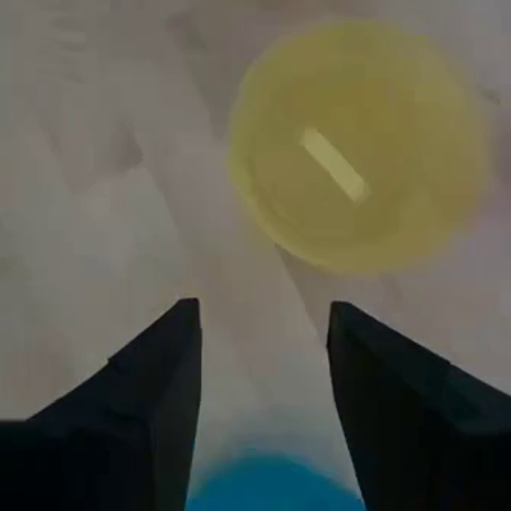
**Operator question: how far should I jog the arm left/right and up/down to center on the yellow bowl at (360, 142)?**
Right 71 mm, up 10 mm

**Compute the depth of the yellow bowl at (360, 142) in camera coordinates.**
268 mm

